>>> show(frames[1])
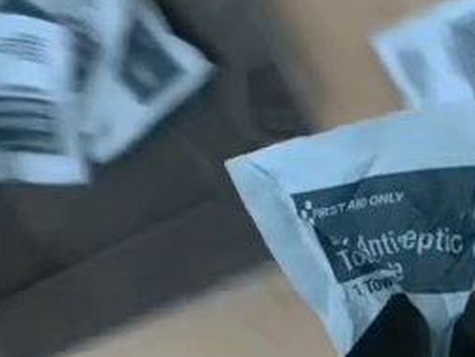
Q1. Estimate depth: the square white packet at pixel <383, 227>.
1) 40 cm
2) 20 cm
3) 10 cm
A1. 3

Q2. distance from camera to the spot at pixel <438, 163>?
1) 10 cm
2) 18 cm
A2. 1

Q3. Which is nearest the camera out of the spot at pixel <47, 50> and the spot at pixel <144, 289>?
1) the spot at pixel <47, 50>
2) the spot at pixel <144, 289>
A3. 1

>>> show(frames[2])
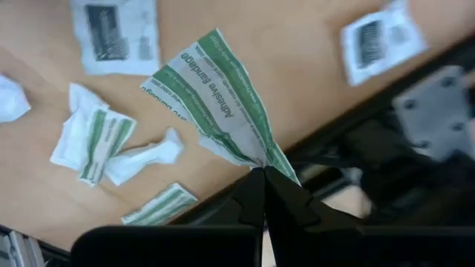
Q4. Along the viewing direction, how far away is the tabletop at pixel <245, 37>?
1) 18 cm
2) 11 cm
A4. 1

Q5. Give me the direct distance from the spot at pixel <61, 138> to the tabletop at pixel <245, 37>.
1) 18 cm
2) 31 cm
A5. 1

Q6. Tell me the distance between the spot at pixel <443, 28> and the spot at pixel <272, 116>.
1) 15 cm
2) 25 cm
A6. 1

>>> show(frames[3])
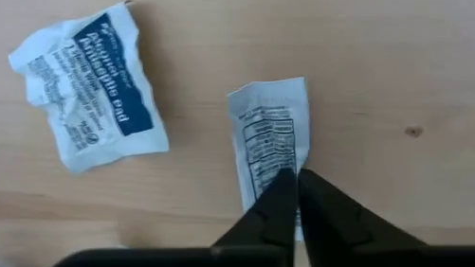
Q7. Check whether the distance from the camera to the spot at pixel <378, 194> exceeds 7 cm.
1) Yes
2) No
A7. 1

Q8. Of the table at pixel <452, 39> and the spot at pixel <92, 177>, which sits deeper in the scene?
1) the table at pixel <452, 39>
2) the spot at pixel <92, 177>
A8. 2

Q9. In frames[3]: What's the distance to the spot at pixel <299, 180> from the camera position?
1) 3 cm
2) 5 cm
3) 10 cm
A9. 3

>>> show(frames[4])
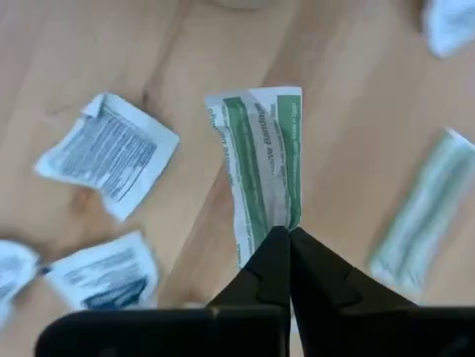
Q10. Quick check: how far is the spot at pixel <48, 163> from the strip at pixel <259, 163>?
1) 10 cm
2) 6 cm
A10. 1

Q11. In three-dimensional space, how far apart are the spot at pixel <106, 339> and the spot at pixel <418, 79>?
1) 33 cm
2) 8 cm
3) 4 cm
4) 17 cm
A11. 4

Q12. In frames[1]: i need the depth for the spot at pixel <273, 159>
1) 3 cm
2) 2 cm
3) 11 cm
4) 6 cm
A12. 3

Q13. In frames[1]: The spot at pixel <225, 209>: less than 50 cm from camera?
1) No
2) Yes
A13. 2

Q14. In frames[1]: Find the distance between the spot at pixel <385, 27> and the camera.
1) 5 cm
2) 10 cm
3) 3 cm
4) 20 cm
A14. 4

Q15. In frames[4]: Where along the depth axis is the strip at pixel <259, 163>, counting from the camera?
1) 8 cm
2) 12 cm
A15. 2

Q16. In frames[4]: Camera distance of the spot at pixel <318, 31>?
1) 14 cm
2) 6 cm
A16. 1

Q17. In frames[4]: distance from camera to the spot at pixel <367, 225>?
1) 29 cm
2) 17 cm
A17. 2

